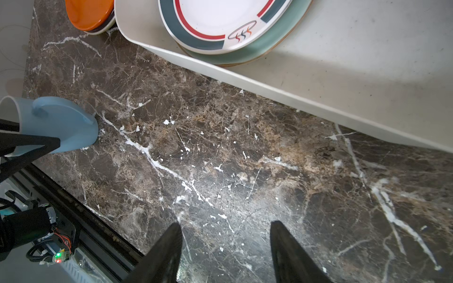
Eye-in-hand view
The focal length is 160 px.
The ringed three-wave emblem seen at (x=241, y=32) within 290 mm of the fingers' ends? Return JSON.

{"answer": true}

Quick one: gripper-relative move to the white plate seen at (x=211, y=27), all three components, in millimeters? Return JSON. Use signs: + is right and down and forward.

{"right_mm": -16, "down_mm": -116, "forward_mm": 173}

